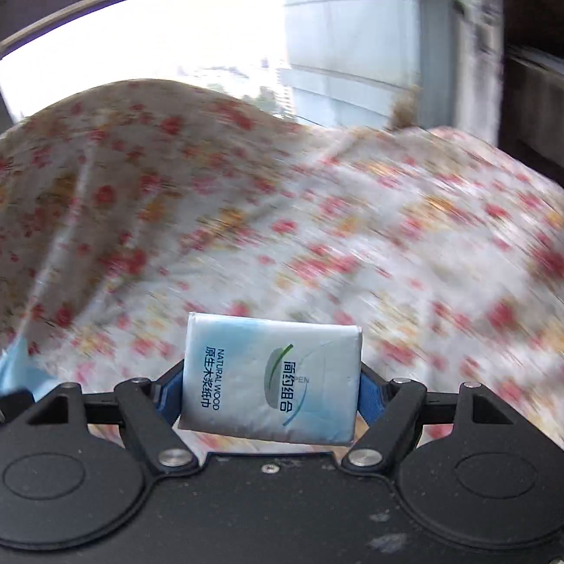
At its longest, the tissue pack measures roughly 64mm.
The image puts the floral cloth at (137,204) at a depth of 329mm.
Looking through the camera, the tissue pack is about 112mm away.
